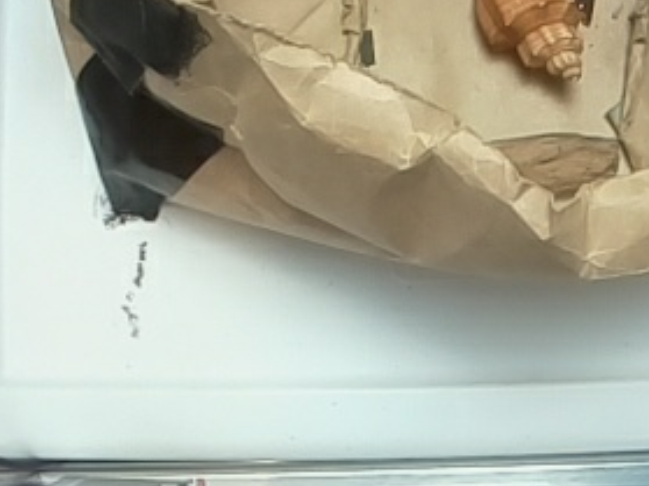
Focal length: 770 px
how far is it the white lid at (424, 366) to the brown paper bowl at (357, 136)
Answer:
5.3 inches
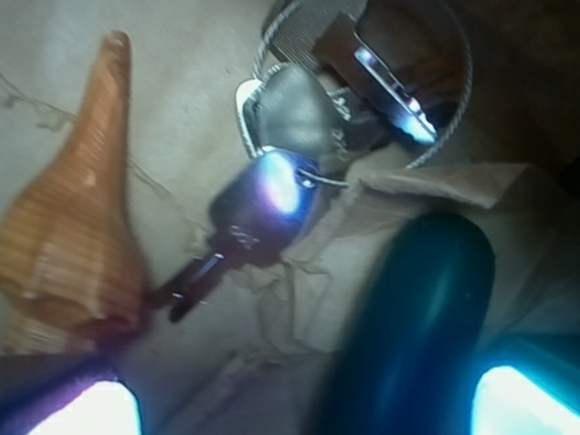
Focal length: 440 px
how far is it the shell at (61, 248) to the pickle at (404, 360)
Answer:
2.8 inches
